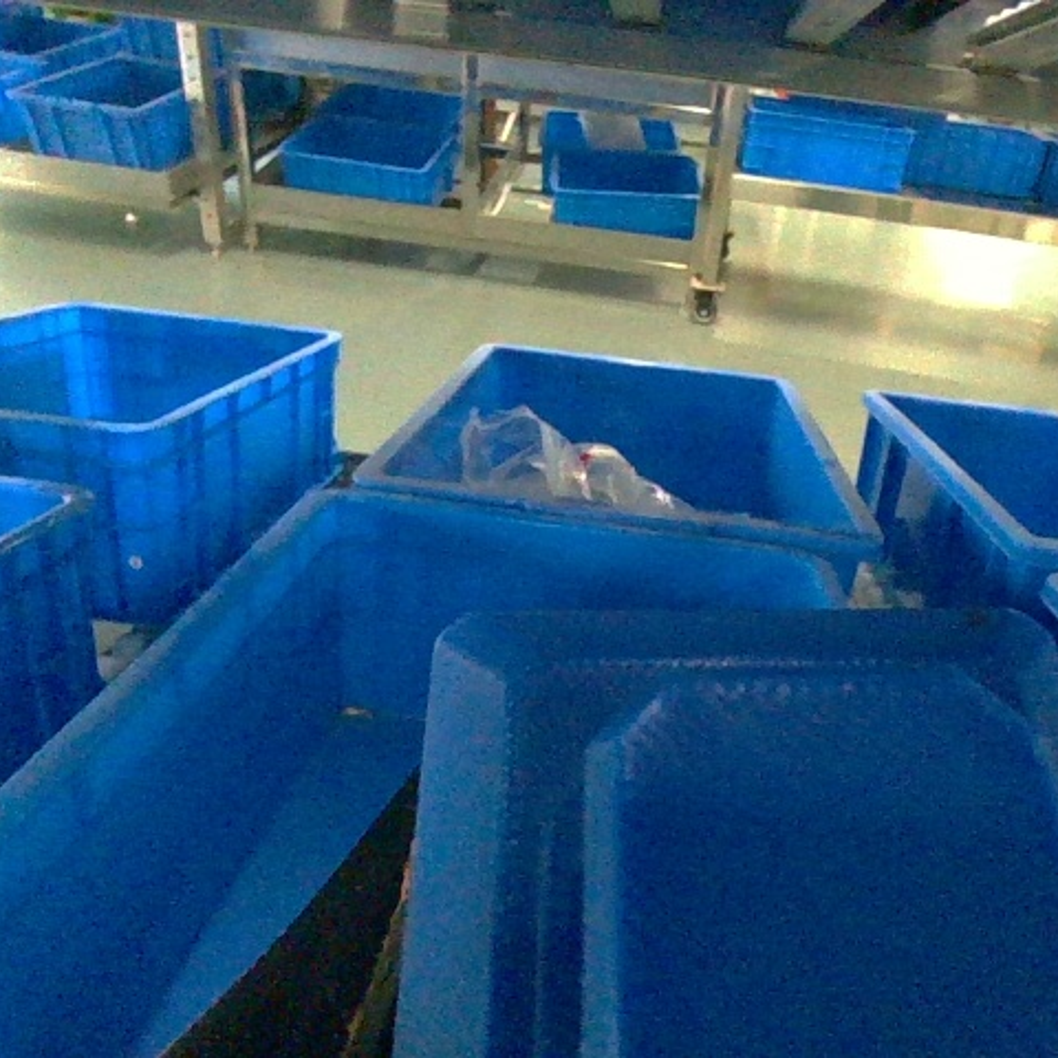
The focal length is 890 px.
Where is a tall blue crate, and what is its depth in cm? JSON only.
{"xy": [735, 446], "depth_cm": 101.9}
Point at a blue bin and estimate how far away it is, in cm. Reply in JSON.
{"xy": [990, 527], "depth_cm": 62.5}
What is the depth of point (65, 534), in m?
0.492
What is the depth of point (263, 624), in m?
0.454
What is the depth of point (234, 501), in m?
0.771
